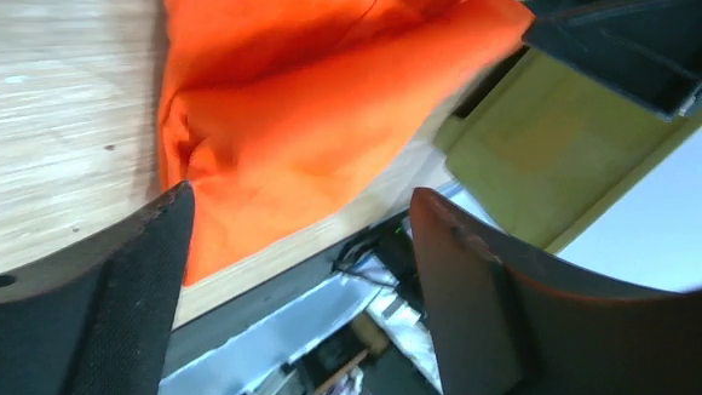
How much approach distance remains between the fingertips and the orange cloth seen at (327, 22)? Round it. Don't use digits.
eight centimetres
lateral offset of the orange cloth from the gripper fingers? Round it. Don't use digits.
one centimetre right
